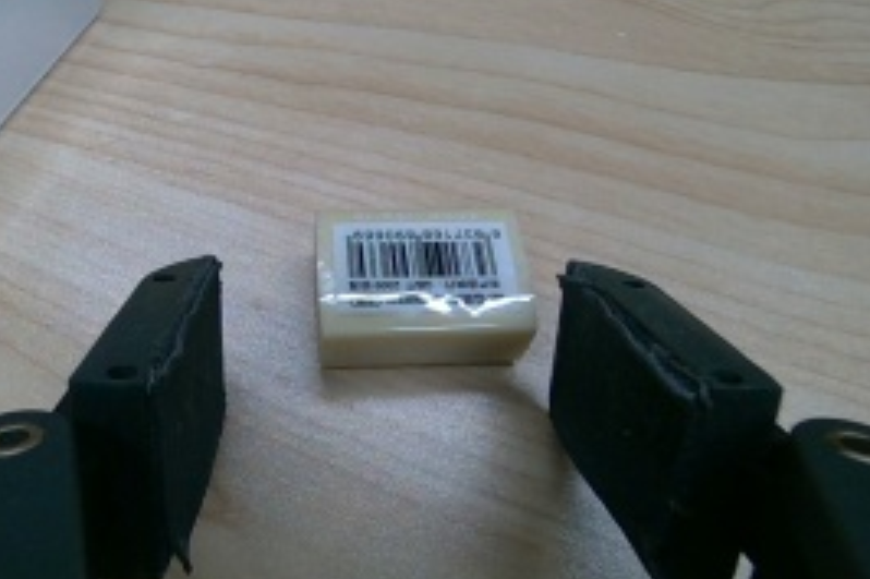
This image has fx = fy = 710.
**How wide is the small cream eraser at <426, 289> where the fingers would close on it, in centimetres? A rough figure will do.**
3 cm or so.

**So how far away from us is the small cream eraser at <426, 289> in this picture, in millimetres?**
Its depth is about 106 mm.

